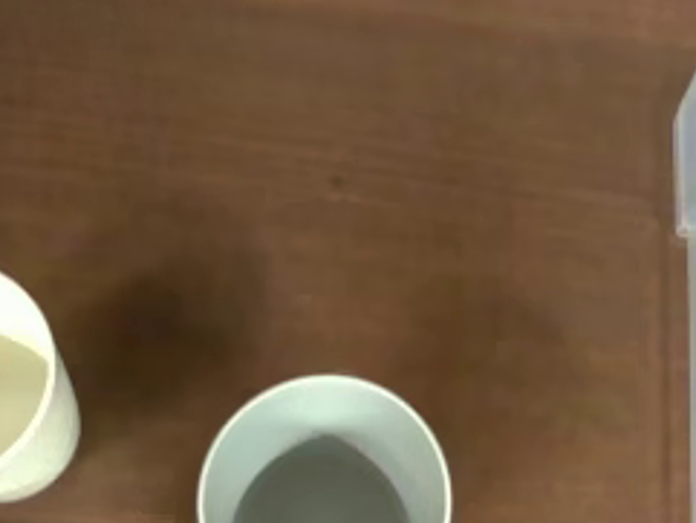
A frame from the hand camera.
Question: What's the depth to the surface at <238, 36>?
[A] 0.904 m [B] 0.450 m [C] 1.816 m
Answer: B

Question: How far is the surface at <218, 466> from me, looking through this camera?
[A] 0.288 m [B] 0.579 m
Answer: A

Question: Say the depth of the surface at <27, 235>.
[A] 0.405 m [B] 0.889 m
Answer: A

